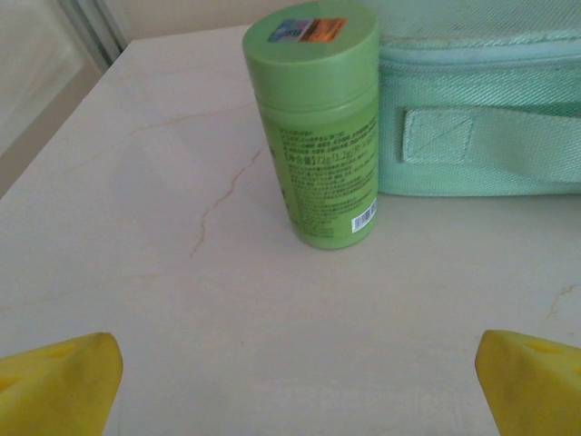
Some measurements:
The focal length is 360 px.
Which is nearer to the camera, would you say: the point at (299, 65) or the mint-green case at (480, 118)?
the point at (299, 65)
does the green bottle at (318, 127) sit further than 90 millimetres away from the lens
yep
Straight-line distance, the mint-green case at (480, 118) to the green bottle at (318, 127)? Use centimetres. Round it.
8 centimetres
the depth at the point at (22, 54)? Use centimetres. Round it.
35 centimetres
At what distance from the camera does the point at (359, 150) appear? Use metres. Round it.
0.14 metres
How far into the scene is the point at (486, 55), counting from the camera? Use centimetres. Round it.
13 centimetres
